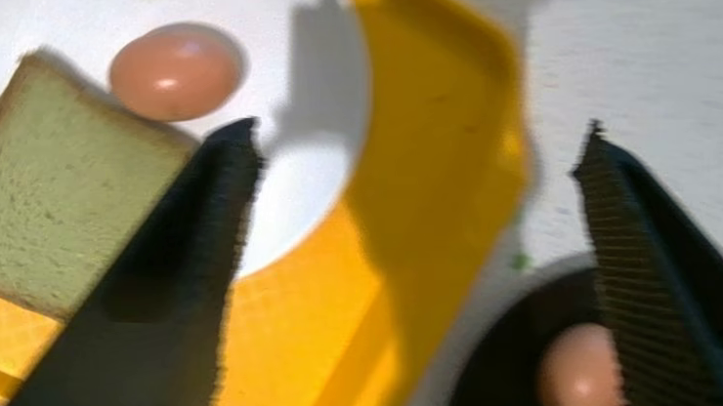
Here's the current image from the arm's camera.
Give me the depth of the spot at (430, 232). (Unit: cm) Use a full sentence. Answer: Looking through the camera, the spot at (430, 232) is about 35.1 centimetres away.
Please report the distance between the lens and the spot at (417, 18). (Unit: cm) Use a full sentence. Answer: The range from the camera to the spot at (417, 18) is 34.1 centimetres.
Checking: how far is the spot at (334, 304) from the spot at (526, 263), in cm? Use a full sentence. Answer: The spot at (334, 304) and the spot at (526, 263) sit about 11.8 centimetres from each other.
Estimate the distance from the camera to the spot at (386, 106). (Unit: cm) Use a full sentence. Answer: The camera sees the spot at (386, 106) at a depth of 34.9 centimetres.
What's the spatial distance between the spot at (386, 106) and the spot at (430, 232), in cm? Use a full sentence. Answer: The spot at (386, 106) and the spot at (430, 232) are 7.4 centimetres apart.
